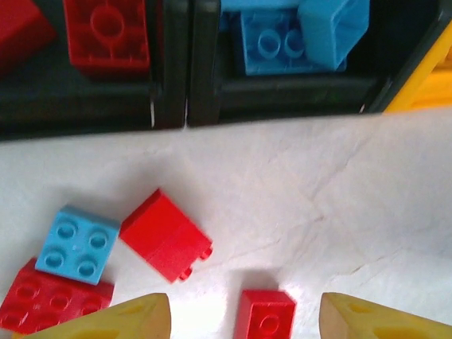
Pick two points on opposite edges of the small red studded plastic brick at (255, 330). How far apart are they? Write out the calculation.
Physical size ≈ 3.7 cm
Edge pixels: (234, 328), (290, 335)
Size in pixels = √((290 − 234)² + (335 − 328)²) = 56 px
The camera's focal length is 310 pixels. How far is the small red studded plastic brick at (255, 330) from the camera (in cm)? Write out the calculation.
Distance = focal length × physical size / size in pixels = 310 × 3.7 / 56 = 20.5 cm
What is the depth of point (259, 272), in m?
0.217
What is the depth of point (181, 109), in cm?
14.6
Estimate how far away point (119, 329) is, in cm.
6.9
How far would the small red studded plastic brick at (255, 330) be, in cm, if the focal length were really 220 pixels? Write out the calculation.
Distance = focal length × physical size / size in pixels = 220 × 3.7 / 56 = 14.5 cm
